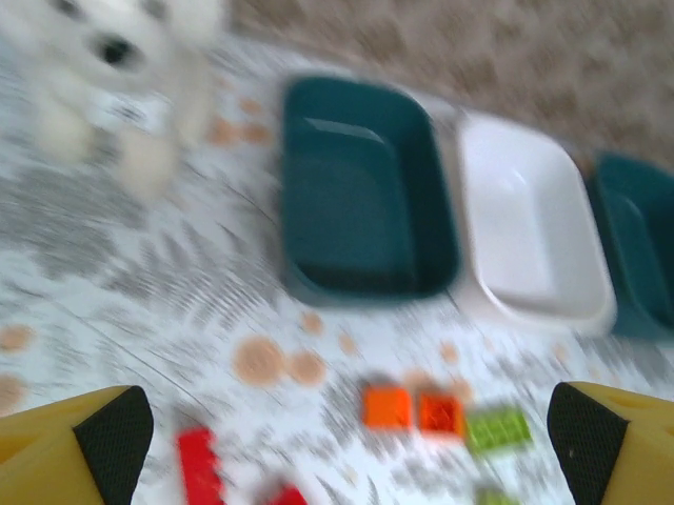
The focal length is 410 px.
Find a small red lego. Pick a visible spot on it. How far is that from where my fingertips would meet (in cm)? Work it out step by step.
Where the fingertips would meet: at (348, 403), depth ≈ 9.4 cm
Small red lego: at (204, 488), depth ≈ 27.5 cm
Forward = object depth - fingertip depth = 27.5 - 9.4 = 18.1 cm
Right of the fingertips ≈ -9.4 cm
Down from the fingertips ≈ 12.5 cm
Total distance = √(forward² + right² + down²) = √(18.1² + (-9.4)² + 12.5²) = 23.9 cm
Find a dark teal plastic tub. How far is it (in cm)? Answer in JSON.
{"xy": [371, 234], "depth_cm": 42.4}
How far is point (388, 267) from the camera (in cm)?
41.2
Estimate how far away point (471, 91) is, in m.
0.596
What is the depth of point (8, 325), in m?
0.293
